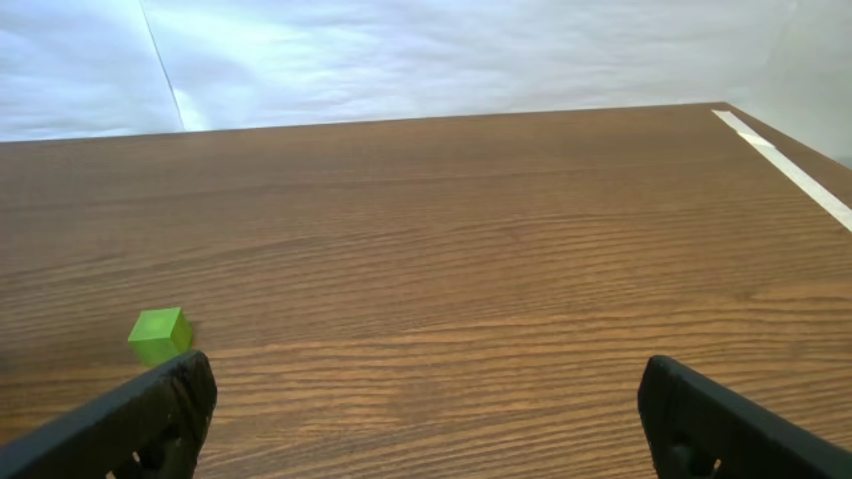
| forward reach from the jaw tips to the green cube | 14.7 cm |
| the green cube side relative to gripper (left/right) | left |
